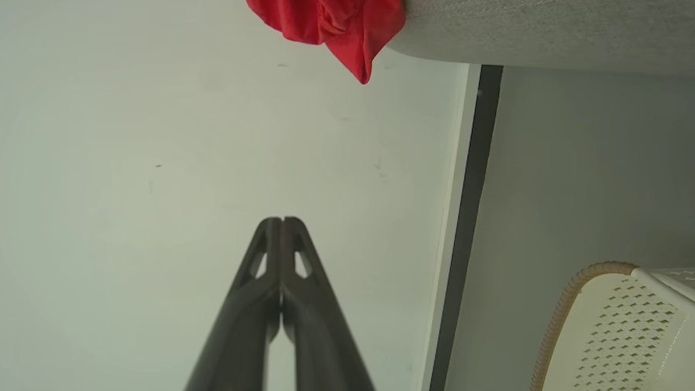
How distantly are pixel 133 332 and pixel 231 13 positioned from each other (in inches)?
24.08

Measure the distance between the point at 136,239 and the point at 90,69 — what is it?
28.3cm

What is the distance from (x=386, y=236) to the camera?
731mm

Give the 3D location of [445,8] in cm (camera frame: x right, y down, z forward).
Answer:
(6.6, -12.8, 27.4)

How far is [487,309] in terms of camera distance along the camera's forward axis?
0.754m

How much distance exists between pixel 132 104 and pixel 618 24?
0.574m

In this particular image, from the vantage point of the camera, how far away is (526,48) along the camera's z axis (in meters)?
0.269

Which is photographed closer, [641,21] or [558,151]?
[641,21]

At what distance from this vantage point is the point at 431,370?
88.7cm

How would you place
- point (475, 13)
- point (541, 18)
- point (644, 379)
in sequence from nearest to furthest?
1. point (541, 18)
2. point (475, 13)
3. point (644, 379)

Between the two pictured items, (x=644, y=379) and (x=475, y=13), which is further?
(x=644, y=379)

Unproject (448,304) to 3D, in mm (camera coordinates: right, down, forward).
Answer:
(215, 233, 822)

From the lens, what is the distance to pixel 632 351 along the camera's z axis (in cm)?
44.2

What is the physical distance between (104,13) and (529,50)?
52.7 centimetres

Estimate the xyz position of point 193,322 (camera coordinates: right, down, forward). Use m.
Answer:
(-0.307, 0.255, 0.711)

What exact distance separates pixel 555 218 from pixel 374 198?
0.279 m

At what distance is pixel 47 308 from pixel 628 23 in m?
0.866

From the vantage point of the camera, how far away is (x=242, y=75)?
1.851ft

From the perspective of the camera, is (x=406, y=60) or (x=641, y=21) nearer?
(x=641, y=21)

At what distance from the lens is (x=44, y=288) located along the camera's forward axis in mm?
609

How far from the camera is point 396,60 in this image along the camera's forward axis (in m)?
0.607

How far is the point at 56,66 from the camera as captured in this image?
1.625 ft

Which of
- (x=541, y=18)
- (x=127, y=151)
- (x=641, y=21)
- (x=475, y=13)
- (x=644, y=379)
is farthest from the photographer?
(x=127, y=151)
